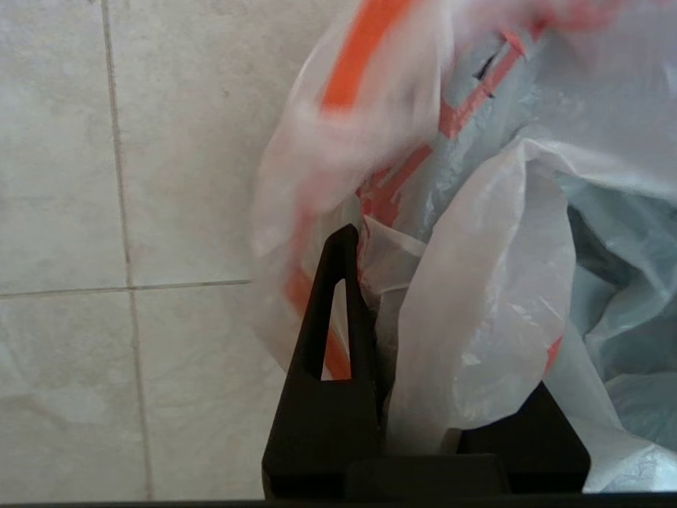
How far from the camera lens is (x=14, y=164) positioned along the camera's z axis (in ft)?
1.018

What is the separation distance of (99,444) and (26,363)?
0.282 feet

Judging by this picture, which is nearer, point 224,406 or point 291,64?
point 291,64

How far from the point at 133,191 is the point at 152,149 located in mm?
33

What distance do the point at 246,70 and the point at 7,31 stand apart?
149mm

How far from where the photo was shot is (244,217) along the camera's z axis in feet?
1.164

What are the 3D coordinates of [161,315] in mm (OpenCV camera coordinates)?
(-136, 47, 355)

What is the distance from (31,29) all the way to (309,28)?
181 millimetres

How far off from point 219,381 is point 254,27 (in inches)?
10.73

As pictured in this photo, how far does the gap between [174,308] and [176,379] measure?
0.061 metres

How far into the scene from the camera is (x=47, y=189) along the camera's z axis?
0.318m

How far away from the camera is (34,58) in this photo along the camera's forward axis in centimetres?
30.2

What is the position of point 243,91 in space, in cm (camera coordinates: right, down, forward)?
(-6.9, -11.6, 33.6)

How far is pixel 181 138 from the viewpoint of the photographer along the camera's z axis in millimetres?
332

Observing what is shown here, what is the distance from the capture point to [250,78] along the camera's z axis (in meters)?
0.335

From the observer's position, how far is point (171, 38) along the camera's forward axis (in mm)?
318

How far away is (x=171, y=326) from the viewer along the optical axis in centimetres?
35.9

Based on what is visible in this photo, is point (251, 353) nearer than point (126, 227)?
No

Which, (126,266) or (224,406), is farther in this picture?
(224,406)

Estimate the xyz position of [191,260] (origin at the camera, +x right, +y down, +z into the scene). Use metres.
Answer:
(-0.111, 0.005, 0.352)

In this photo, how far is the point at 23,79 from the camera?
30.2cm
